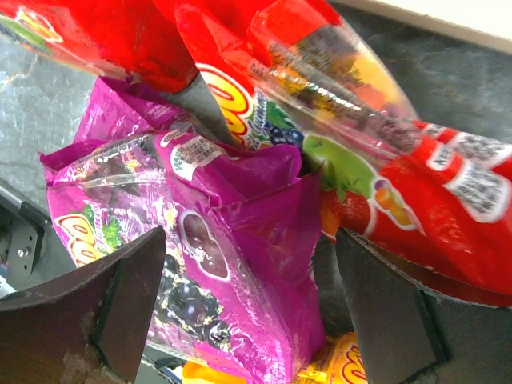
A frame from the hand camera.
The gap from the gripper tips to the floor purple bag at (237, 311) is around 38 mm.
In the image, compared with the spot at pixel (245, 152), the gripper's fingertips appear lower.
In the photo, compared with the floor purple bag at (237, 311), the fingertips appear higher.
